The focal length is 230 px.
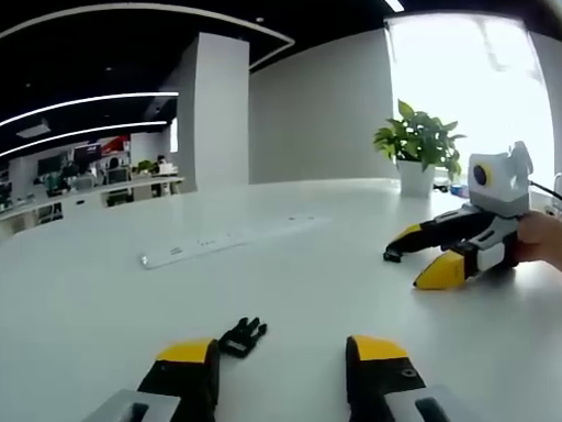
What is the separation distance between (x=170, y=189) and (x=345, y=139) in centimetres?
203.9

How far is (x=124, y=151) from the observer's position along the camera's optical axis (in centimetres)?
403.5

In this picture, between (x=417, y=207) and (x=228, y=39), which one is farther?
(x=228, y=39)

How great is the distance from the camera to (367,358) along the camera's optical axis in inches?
3.03

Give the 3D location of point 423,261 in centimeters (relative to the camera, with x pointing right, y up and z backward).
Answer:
(16.0, -5.2, -22.0)

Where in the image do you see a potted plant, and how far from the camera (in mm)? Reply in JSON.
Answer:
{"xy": [422, 143], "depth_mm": 653}

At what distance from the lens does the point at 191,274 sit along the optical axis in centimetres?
19.2

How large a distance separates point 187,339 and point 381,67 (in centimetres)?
263.0

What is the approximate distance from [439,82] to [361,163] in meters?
1.219

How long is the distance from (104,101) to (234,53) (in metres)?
2.933

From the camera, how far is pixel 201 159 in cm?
207.1

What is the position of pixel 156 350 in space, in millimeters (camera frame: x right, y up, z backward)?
(-70, -76, -99)

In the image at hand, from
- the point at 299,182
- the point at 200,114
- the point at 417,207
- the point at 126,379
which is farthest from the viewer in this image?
the point at 200,114

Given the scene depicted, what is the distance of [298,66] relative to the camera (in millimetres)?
2653

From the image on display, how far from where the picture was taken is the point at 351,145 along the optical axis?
7.631 ft

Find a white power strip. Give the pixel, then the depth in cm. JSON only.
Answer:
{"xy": [216, 244], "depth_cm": 26.8}

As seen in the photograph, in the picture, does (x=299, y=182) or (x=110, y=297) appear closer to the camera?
(x=110, y=297)

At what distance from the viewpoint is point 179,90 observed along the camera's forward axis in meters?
2.271

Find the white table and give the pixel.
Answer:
(79, 319)

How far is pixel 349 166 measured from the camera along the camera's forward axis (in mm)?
2386
